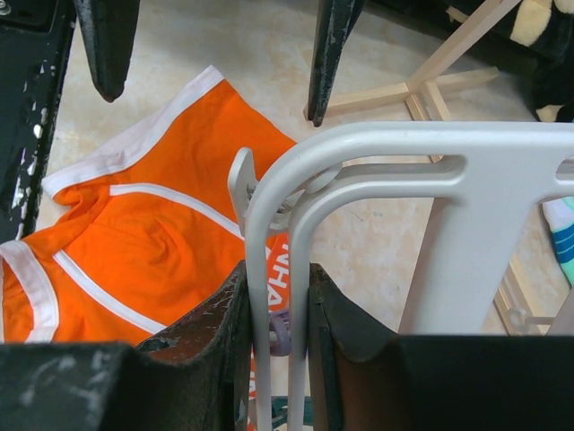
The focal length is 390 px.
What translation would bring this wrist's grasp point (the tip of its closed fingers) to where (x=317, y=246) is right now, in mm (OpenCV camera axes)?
(30, 9, 229)

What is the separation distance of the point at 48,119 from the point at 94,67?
268 millimetres

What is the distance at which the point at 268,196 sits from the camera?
0.316ft

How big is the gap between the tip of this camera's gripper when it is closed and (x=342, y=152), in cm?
6.9

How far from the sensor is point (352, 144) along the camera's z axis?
91 mm

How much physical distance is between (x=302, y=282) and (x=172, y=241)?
22.6cm

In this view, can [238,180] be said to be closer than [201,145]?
Yes

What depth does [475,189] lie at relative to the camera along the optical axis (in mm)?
100

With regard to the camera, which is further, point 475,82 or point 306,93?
point 475,82

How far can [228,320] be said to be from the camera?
91 mm

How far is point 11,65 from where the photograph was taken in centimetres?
34.1

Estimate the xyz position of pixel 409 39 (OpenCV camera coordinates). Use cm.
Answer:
(15.5, -22.4, 48.8)

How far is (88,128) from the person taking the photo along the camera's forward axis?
0.348 meters

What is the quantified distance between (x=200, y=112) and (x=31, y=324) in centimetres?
22.2

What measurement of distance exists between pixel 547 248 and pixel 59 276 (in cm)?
51.6

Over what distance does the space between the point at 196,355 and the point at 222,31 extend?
415 mm

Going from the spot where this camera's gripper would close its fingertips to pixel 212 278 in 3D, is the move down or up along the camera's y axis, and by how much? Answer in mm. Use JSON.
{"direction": "down", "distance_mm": 32}

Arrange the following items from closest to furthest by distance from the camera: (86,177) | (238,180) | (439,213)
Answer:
(439,213)
(238,180)
(86,177)

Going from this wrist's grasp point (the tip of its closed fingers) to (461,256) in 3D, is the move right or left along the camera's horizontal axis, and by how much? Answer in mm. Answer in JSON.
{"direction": "right", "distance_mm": 52}

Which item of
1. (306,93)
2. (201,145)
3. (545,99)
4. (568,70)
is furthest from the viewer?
(545,99)

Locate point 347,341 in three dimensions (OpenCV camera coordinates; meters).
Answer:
(0.012, 0.025, 0.076)

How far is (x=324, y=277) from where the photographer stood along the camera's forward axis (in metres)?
0.126

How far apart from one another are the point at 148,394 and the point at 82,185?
1.038 ft

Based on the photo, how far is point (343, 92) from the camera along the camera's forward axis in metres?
0.436

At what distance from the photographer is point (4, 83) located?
33.5cm

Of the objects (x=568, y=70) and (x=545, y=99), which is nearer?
(x=568, y=70)

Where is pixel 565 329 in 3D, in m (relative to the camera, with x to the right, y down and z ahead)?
(0.106, 0.043, 0.144)
